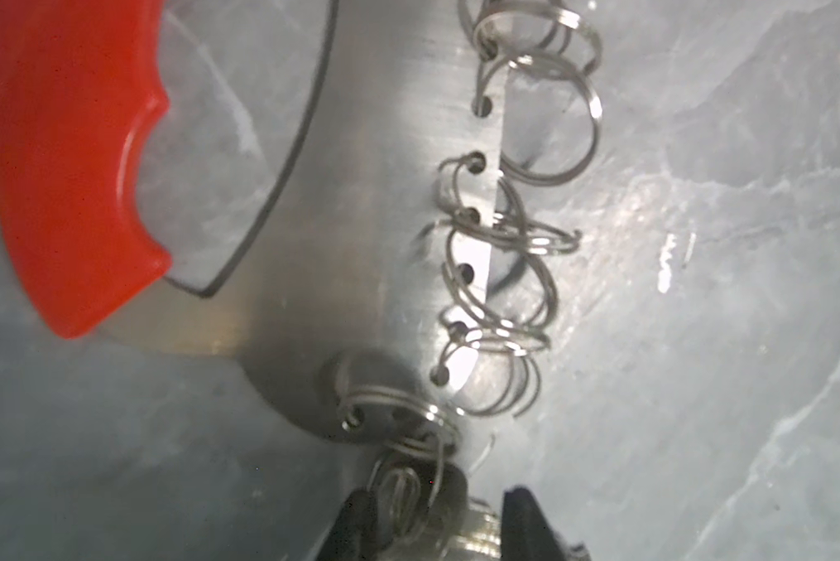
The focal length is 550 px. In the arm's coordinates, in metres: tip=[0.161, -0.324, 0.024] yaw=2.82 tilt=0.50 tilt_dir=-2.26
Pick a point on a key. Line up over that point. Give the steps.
Key: pixel (444, 533)
Going straight down, the gripper lands at: (422, 482)
Gap right in the image ≈ 0.003 m
Gap up in the image ≈ -0.006 m
Image right, in the arm's axes = (cos(yaw), sin(yaw)) = (cos(2.82), sin(2.82)) = (-0.949, 0.316)
Image up, in the arm's axes = (-sin(yaw), cos(yaw)) = (-0.316, -0.949)
Move = gap right × image right + gap up × image up = 0.003 × (-0.949, 0.316) + (-0.006) × (-0.316, -0.949) = (-0.001, 0.007) m
Goal = tip + move = (0.161, -0.324) + (-0.001, 0.007) = (0.160, -0.317) m
Distance to move = √((-0.001)² + 0.007²) = 0.007 m
Lined up before moving (within 0.02 m)? 0.007 < 0.02, so yes
